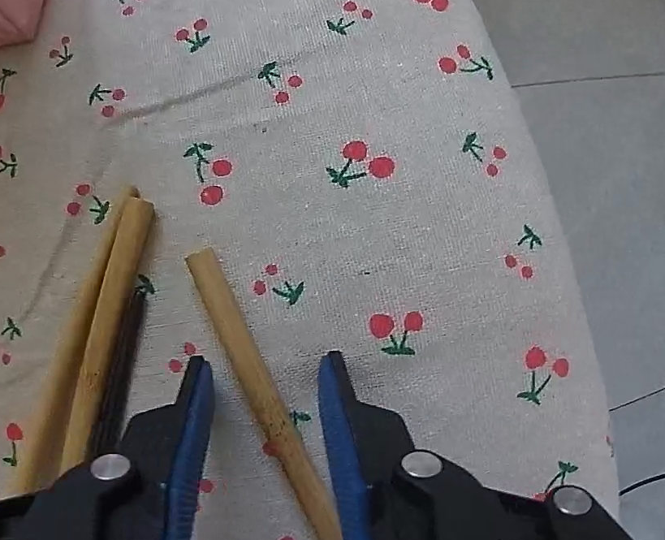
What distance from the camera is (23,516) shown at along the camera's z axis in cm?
6.5

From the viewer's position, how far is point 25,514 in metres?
0.066

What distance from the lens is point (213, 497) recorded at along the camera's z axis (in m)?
0.123

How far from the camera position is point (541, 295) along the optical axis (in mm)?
128

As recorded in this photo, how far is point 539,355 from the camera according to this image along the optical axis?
0.127 m

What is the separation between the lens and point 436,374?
0.126 m

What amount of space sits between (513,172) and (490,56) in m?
0.039

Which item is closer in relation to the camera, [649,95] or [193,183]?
[193,183]

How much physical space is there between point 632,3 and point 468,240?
523 mm

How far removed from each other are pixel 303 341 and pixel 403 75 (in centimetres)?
8.0

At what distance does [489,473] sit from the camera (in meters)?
0.123

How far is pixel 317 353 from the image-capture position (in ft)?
0.418

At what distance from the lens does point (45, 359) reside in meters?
0.127

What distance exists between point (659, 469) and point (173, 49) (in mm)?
515

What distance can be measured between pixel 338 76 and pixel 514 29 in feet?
1.253

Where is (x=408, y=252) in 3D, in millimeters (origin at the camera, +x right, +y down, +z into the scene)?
(20, -4, 130)

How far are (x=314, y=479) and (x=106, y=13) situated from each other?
0.519 ft

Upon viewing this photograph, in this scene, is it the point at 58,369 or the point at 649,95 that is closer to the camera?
the point at 58,369

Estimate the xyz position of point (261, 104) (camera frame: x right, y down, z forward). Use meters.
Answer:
(-0.019, -0.047, 0.135)

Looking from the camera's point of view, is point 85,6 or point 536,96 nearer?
point 85,6

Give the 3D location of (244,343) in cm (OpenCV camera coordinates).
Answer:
(-2.2, 1.9, 12.5)
